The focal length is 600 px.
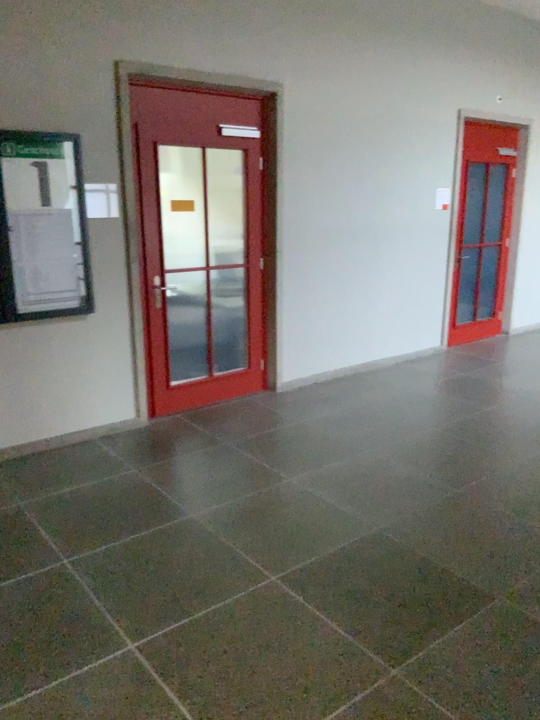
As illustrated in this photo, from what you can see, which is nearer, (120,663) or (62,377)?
(120,663)

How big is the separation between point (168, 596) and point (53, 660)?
0.51 metres

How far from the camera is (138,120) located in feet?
13.3

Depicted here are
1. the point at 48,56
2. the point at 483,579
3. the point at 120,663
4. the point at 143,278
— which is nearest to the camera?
the point at 120,663

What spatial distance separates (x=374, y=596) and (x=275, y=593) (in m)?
0.41

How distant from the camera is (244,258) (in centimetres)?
485

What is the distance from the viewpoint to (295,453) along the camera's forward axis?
3984mm

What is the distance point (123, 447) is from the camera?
4039 mm

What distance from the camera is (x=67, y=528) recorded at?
303 cm

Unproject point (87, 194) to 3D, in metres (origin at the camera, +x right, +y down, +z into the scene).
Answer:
(-1.18, -1.02, 3.90)

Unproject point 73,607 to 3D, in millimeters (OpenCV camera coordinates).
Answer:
(-798, 1041, 2455)

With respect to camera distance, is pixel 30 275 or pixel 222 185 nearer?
pixel 30 275

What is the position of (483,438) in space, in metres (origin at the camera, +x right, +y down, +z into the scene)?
(1.49, 0.60, 4.17)

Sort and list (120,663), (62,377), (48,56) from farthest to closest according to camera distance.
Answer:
(62,377), (48,56), (120,663)

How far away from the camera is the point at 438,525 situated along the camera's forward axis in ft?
10.1

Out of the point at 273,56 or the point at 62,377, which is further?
the point at 273,56

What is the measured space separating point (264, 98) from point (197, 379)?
2.24 m

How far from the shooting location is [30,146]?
3592mm

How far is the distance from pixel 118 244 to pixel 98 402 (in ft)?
3.64

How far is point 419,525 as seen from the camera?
3076mm

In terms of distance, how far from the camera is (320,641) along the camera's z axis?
2.27 metres

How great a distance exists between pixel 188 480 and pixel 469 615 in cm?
175

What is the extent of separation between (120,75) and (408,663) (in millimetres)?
3659
